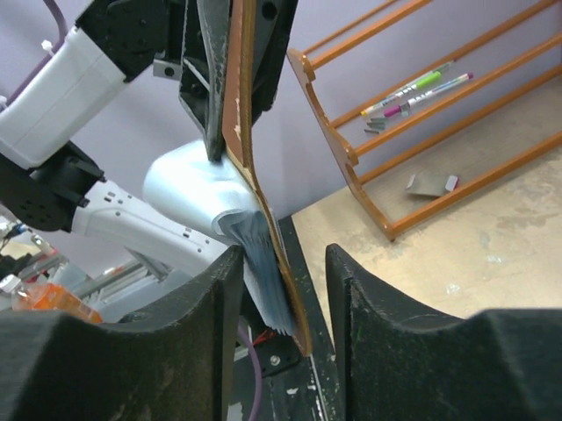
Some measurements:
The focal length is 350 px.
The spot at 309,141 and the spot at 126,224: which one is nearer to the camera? spot at 126,224
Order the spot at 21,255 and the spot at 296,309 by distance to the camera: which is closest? spot at 296,309
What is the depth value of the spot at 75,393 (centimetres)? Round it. 4
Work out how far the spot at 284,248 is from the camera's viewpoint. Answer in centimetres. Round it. 69
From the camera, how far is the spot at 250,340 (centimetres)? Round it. 54
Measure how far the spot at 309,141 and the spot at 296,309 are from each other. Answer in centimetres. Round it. 59
